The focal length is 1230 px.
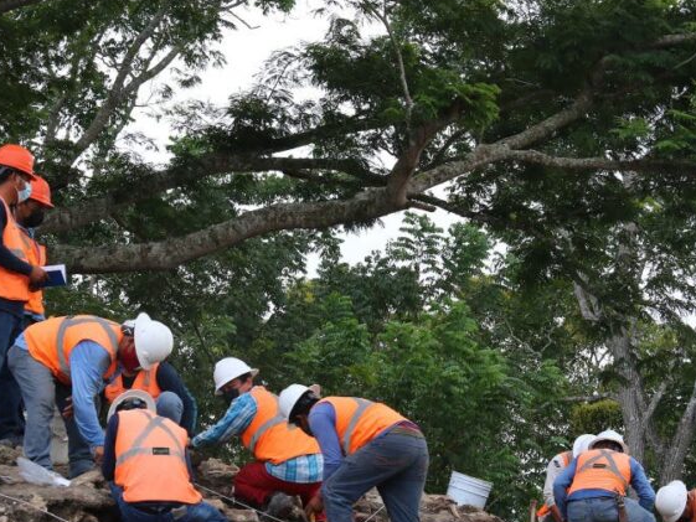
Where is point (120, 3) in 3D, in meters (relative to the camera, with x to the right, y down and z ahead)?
(-2.57, -2.92, 14.04)

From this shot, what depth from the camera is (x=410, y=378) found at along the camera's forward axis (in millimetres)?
18053

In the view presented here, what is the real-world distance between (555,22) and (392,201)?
2302 millimetres

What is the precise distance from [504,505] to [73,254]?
9954 mm

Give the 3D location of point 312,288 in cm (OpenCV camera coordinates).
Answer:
(-84, 64, 2892)

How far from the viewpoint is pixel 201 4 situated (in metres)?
13.6

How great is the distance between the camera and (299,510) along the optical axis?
849cm

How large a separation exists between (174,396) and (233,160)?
18.5ft

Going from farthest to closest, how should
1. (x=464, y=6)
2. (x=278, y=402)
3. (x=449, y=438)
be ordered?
(x=449, y=438) > (x=464, y=6) > (x=278, y=402)

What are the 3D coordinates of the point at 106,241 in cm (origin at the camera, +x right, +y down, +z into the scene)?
(-324, -26, 1654)

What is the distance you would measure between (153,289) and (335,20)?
607 centimetres

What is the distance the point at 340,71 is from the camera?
1215cm

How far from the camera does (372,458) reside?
7351 mm

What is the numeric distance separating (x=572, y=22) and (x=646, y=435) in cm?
1200

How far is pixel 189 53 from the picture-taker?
19.3m

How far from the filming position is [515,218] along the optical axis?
13144 millimetres

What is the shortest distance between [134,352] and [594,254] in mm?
7049

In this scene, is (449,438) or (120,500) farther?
(449,438)

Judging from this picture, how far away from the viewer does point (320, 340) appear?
20.6 meters

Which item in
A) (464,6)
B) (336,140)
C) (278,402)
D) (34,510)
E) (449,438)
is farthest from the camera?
(449,438)

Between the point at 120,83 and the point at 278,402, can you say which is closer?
the point at 278,402

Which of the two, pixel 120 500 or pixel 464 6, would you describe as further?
pixel 464 6

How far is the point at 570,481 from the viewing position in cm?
1035
